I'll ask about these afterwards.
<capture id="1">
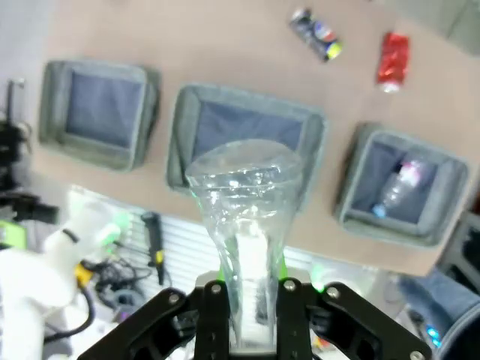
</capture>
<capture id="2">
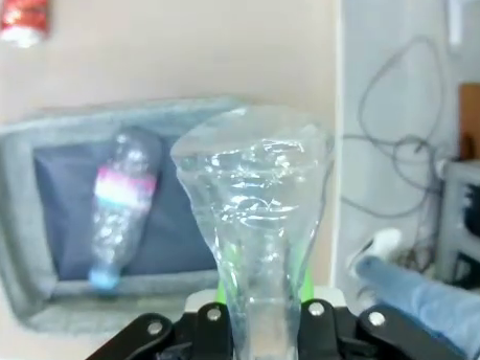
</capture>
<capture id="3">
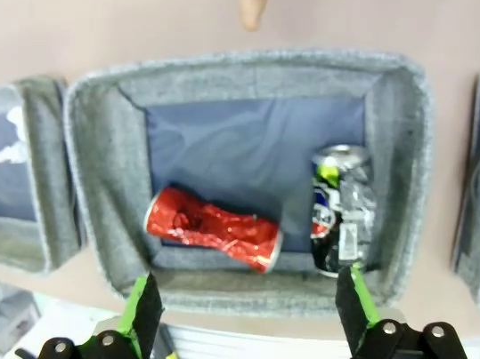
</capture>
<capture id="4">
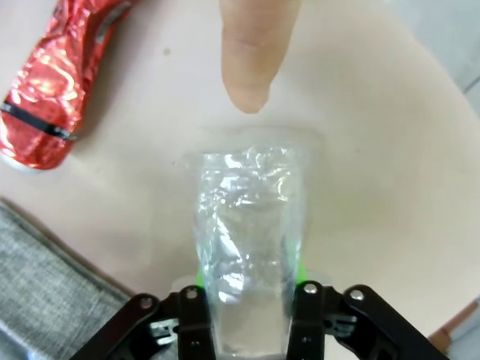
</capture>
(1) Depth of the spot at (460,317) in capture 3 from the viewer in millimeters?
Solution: Approx. 321 millimetres
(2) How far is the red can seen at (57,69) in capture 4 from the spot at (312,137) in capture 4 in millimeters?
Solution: Approx. 130 millimetres
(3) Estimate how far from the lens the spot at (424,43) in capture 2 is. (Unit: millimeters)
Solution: Approx. 1354 millimetres
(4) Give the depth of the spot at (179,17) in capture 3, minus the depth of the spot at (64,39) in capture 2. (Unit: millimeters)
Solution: -69 millimetres
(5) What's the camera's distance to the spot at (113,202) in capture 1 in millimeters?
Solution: Approx. 812 millimetres
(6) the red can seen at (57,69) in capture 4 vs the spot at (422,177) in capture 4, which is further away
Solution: The spot at (422,177) in capture 4
